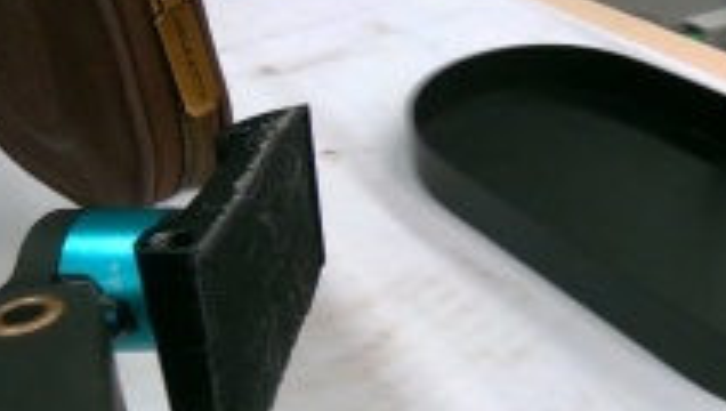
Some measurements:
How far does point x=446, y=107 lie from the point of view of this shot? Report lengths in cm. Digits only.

43.8

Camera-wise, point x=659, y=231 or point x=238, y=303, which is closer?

point x=238, y=303

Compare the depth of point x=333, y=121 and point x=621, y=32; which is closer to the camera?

point x=333, y=121

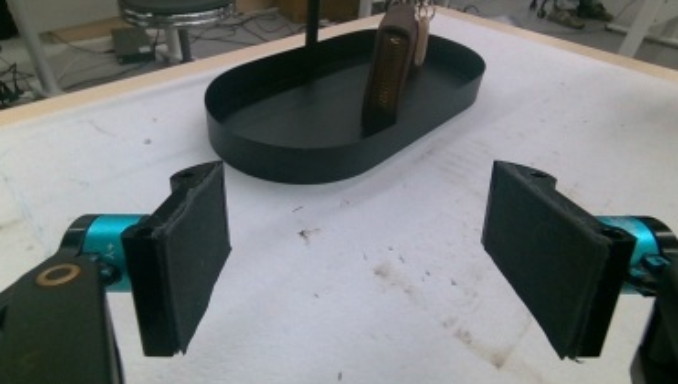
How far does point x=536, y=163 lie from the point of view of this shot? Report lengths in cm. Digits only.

31.5

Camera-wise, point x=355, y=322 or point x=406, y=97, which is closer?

point x=355, y=322

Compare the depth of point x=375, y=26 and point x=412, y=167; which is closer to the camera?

point x=412, y=167

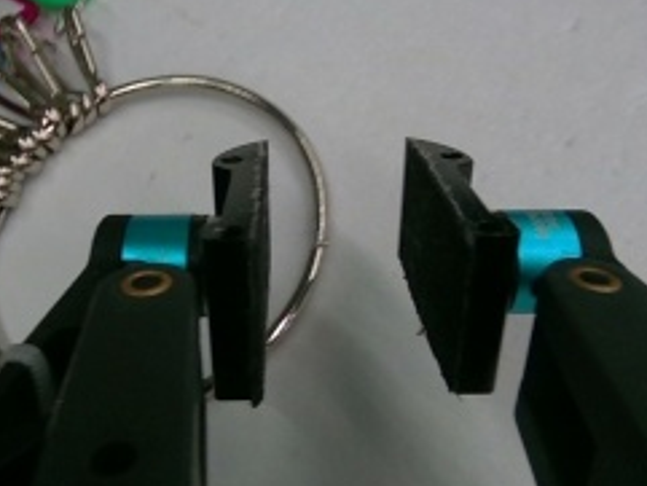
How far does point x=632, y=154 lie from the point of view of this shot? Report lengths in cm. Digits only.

14.0

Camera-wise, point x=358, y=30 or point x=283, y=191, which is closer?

point x=283, y=191

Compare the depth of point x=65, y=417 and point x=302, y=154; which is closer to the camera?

point x=65, y=417

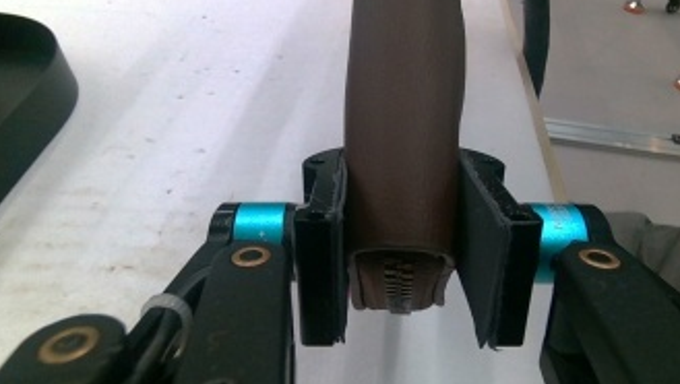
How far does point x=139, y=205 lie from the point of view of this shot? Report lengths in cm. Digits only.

22.9

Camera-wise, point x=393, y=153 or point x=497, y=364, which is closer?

point x=393, y=153

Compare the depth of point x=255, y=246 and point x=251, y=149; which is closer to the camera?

point x=255, y=246

